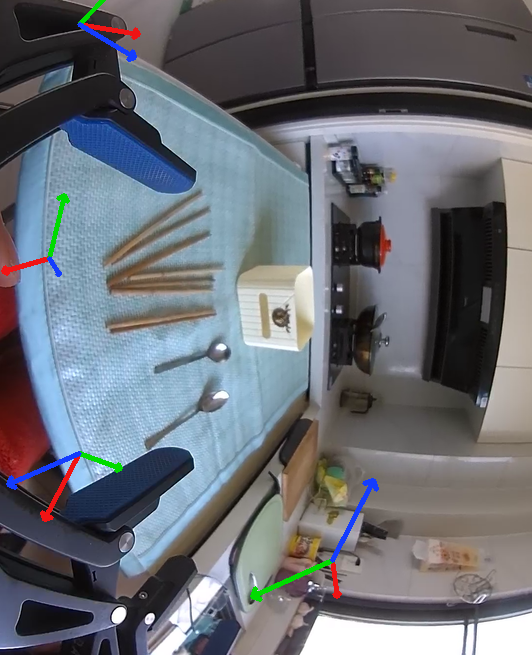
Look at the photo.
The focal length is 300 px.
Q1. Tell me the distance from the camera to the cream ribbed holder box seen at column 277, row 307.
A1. 589 mm

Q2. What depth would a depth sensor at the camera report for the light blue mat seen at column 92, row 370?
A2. 311 mm

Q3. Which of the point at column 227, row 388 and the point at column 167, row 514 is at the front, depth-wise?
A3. The point at column 167, row 514

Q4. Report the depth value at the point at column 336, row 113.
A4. 818 mm

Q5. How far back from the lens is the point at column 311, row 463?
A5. 1018 mm

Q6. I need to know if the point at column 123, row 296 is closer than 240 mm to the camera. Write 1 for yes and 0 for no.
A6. 0

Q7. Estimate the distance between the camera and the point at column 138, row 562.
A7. 359 mm

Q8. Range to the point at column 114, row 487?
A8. 77 mm

